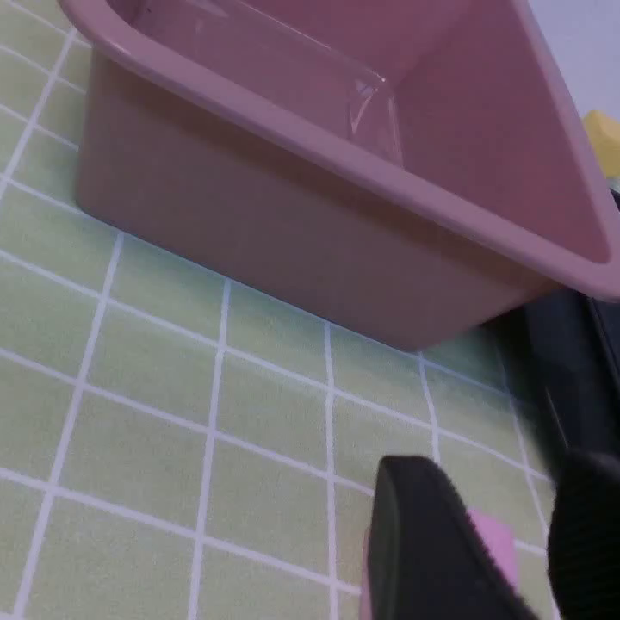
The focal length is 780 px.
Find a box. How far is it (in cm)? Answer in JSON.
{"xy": [288, 215], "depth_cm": 28.1}
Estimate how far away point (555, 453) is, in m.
0.339
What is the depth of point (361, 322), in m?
0.327
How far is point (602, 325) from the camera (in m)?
0.409
